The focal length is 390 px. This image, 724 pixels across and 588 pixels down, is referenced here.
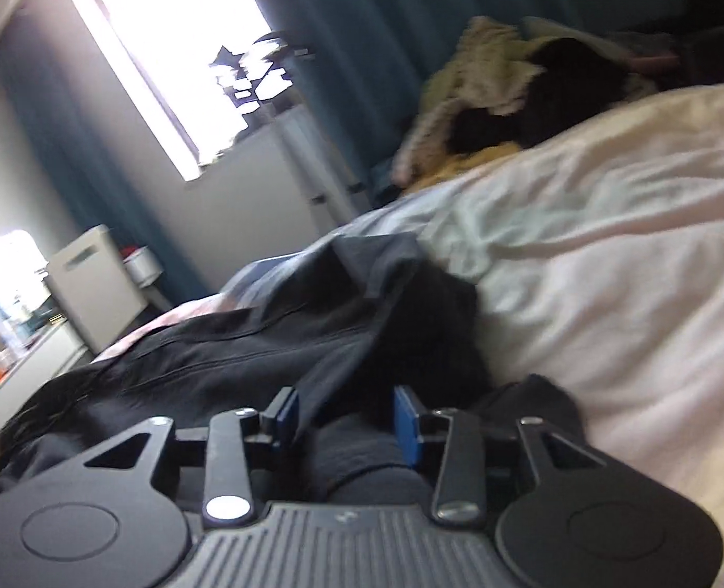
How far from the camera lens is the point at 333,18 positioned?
1.080 meters

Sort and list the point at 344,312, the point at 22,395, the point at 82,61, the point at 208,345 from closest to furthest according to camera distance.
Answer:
the point at 344,312, the point at 208,345, the point at 22,395, the point at 82,61

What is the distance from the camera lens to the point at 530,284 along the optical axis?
219 mm

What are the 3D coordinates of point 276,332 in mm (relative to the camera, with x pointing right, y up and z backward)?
(-70, -31, -315)

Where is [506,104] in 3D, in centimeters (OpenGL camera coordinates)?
(35.3, 46.2, -82.1)

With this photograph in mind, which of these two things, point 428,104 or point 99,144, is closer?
point 428,104

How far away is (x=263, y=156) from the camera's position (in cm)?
148.2

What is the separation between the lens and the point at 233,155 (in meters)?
1.505

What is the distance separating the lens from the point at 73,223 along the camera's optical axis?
1.607 meters

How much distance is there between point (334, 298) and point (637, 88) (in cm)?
96.5

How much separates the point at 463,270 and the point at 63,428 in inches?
17.44

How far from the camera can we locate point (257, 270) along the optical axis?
0.440 m

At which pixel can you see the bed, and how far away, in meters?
(612, 260), 0.193 meters

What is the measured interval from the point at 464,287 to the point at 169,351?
0.281 meters

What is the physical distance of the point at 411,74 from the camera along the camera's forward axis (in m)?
1.168

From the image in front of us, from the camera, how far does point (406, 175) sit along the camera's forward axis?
1036 millimetres

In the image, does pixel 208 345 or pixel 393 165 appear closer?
pixel 208 345

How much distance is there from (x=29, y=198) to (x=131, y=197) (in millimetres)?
600
